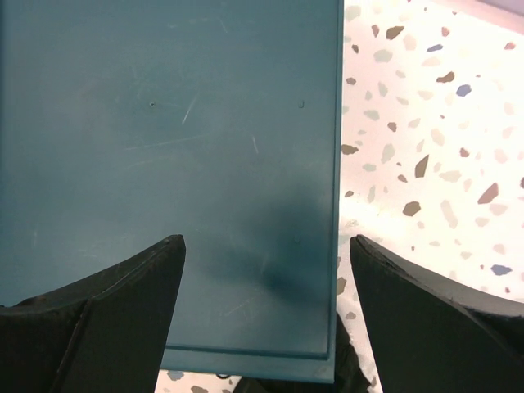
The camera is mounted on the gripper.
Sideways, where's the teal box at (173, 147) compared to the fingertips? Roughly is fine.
Left: 6 cm
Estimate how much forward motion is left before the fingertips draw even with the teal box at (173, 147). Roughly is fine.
7 cm
